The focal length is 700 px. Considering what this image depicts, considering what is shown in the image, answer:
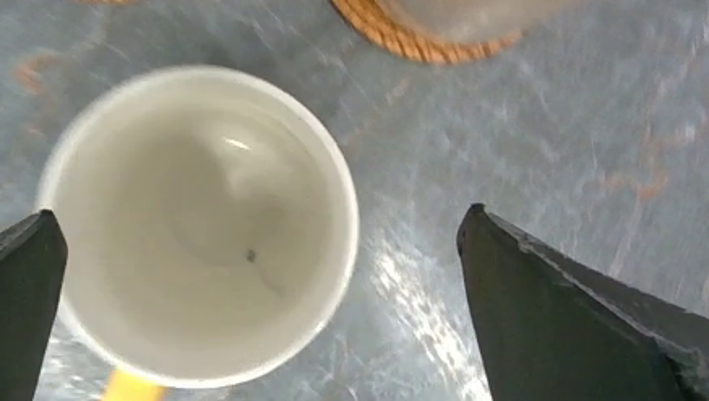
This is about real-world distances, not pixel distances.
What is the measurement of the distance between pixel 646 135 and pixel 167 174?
19.5 centimetres

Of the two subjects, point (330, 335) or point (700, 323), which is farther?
point (330, 335)

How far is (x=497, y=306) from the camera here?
13.3 centimetres

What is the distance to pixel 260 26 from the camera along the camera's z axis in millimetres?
279

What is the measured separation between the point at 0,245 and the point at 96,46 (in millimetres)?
179

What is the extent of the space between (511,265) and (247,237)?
0.17m

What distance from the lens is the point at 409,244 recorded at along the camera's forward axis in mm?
292

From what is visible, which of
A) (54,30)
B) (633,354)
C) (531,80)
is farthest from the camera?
(531,80)

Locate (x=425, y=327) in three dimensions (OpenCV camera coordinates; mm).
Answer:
(28, 51, 295)

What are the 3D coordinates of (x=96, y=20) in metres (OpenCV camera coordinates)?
(-0.105, -0.073, 0.271)

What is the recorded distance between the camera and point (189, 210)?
10.96 inches

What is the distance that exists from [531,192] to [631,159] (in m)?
0.04

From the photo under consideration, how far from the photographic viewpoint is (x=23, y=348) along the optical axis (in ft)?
0.39

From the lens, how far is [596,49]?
0.971ft

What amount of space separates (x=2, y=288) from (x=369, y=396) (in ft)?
0.67

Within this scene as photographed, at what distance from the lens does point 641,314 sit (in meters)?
0.10

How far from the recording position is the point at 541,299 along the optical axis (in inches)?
4.45

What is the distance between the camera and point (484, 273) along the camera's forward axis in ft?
0.46

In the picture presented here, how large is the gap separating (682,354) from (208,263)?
21.9 centimetres

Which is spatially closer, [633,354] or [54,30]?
[633,354]

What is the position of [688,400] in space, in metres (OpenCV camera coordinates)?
(0.033, 0.020, 0.076)

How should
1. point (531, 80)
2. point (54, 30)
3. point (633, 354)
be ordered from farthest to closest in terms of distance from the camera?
point (531, 80) → point (54, 30) → point (633, 354)

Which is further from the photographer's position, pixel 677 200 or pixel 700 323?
pixel 677 200
